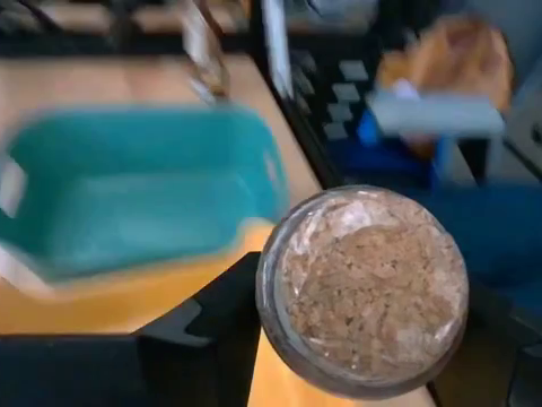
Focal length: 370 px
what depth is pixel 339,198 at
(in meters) 0.078 meters
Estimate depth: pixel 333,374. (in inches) 2.7 inches
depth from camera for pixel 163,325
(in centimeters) 6.4 centimeters
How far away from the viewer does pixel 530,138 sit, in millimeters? 1893 millimeters
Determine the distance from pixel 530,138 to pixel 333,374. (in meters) 2.331 meters
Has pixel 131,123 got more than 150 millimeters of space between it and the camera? Yes
